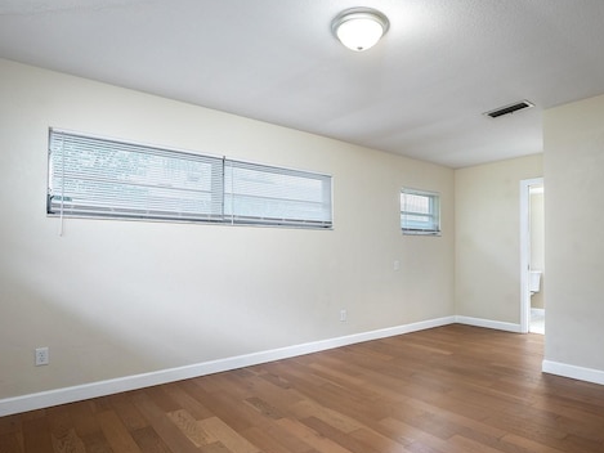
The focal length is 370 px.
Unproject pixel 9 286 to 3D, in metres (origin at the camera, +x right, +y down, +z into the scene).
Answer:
(-2.06, 0.43, 2.80)

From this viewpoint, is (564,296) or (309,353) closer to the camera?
(564,296)

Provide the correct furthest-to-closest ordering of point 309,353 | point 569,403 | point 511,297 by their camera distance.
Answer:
point 511,297, point 309,353, point 569,403

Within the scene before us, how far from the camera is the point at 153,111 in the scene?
11.2ft

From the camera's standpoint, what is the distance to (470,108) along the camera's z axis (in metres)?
3.50

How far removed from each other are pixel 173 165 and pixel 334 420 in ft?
8.33

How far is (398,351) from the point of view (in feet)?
13.7

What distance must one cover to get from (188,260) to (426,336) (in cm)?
329

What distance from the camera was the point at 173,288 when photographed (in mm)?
3399

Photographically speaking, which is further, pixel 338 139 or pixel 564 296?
pixel 338 139

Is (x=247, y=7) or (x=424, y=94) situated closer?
(x=247, y=7)

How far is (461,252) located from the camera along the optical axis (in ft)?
19.2

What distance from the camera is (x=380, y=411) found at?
2.60 m

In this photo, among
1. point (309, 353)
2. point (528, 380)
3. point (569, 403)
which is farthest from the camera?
point (309, 353)

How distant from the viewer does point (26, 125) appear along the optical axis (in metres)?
2.92

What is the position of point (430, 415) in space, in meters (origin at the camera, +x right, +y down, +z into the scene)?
(0.91, 1.33, 2.51)

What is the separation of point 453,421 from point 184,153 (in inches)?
123

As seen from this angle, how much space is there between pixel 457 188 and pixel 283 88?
3891 millimetres

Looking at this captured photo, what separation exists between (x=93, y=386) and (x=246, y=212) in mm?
1952

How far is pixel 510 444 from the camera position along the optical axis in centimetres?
205

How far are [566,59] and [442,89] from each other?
88 centimetres

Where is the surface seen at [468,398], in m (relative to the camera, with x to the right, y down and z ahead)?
(1.31, 1.35, 2.78)

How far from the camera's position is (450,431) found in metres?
2.25
